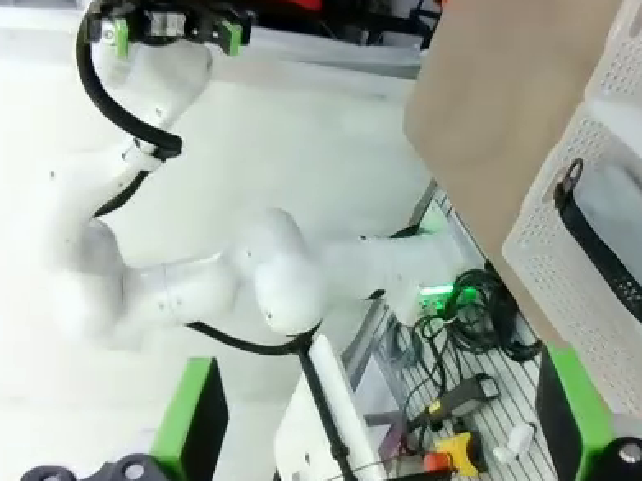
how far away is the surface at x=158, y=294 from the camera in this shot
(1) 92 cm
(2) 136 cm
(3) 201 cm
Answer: 1
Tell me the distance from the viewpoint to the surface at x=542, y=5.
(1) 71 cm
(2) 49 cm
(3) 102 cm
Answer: 1
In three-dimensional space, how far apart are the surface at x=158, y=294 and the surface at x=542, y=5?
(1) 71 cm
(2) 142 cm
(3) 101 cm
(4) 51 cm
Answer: 1
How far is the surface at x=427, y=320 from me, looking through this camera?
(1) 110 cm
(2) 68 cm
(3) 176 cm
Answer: 1
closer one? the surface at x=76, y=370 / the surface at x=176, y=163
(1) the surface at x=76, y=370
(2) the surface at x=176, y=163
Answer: 2
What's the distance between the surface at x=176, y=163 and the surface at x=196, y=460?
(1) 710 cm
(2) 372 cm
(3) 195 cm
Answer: 3
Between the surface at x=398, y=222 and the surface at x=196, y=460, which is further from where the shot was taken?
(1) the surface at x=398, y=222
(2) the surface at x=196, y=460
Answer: 1
